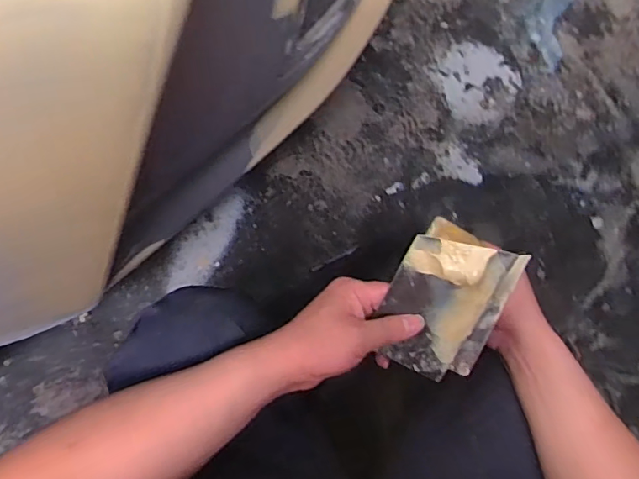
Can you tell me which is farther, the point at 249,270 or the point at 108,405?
the point at 249,270

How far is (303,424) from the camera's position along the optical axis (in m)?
0.464

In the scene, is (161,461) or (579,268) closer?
(161,461)

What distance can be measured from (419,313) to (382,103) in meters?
0.525

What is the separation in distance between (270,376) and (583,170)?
698 millimetres

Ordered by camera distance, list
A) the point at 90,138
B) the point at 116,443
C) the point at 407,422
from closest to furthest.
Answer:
the point at 90,138 < the point at 116,443 < the point at 407,422

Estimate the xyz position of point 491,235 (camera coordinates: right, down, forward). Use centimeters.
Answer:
(27.6, -0.6, 80.8)

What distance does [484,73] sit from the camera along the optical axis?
85.0cm

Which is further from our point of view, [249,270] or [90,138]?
[249,270]

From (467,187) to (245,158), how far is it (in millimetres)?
412

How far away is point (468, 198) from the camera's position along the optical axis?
2.691 feet

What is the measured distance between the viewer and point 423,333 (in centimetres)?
40.5

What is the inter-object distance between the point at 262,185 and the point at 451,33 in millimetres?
418

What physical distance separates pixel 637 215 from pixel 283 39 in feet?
2.353

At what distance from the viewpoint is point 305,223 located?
2.623 ft

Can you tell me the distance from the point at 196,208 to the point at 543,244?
0.562m

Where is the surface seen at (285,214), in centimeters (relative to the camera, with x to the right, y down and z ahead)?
(-5.4, -3.9, 79.8)

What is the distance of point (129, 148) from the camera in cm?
27.4

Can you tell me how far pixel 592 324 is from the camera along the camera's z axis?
0.796 metres

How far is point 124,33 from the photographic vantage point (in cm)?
20.7

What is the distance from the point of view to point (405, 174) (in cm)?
82.1

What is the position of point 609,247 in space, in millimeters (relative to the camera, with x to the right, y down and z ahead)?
(477, 13, 826)

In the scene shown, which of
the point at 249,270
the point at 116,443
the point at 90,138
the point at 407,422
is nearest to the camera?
the point at 90,138
